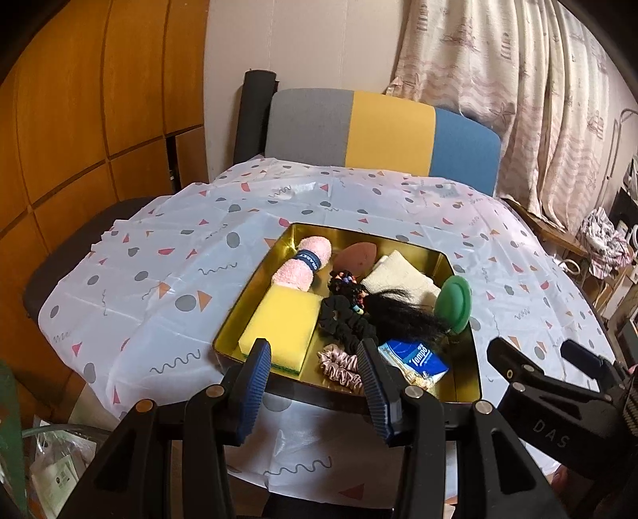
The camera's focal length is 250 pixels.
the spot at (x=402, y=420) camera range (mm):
67
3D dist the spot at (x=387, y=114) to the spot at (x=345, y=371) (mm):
1063
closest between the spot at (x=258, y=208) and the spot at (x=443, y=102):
spot at (x=258, y=208)
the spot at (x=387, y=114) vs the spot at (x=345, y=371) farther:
spot at (x=387, y=114)
